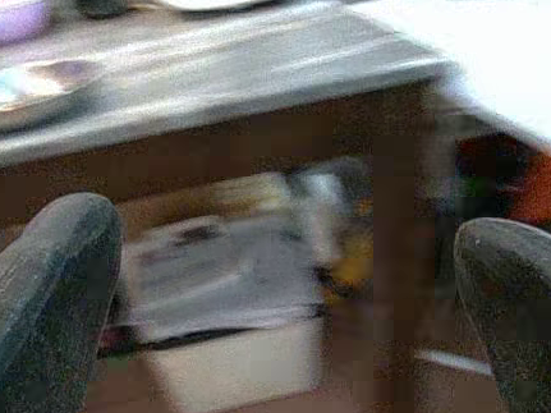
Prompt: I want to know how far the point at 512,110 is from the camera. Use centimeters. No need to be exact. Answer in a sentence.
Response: I'd say 45 centimeters.

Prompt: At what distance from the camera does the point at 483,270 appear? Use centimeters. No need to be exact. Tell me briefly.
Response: Depth: 9 centimeters.

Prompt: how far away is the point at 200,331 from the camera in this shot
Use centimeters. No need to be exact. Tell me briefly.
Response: Around 85 centimeters.

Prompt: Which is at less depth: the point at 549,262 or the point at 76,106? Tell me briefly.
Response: Should be the point at 549,262.

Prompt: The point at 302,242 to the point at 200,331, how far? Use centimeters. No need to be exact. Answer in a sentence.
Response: They're about 23 centimeters apart.

